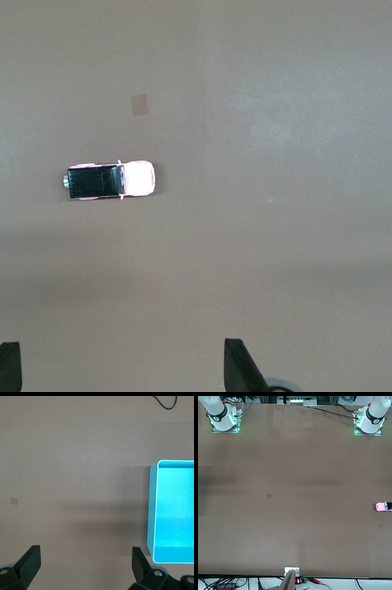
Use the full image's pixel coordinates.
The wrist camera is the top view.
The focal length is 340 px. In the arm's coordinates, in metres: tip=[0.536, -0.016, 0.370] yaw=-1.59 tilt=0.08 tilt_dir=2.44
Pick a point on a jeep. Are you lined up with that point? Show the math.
Jeep: at (111, 181)
Where the gripper would land: (152, 219)
Offset right in the image ≈ -0.057 m
Offset up in the image ≈ 0.063 m
Image right, in the arm's axes = (cos(yaw), sin(yaw)) = (cos(-1.59), sin(-1.59)) = (-0.019, -1.000)
Image up, in the arm's axes = (-sin(yaw), cos(yaw)) = (1.000, -0.019)
Move = offset right × image right + offset up × image up = -0.057 × (-0.019, -1.000) + 0.063 × (1.000, -0.019) = (0.064, 0.056) m
Target = tip + move = (0.536, -0.016) + (0.064, 0.056) = (0.600, 0.040) m
Length of the move = √(0.064² + 0.056²) = 0.085 m
Lined up (within 0.02 m)? 0.085 ≥ 0.02, so no
